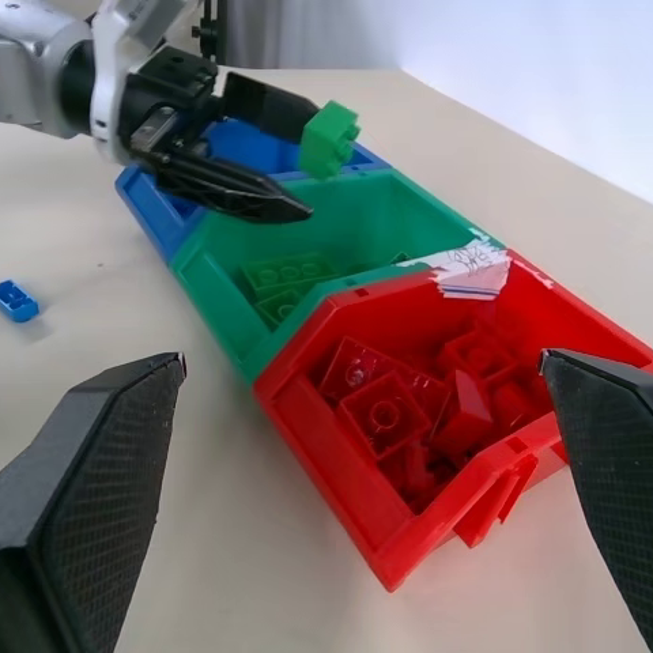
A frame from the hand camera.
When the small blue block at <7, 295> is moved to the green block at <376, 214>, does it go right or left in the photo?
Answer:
right
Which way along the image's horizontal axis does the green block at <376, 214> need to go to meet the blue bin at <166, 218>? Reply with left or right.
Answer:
left
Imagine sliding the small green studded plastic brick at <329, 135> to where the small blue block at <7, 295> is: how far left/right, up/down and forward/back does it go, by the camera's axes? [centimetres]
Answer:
left by 19.4, down by 8.3, forward by 3.6
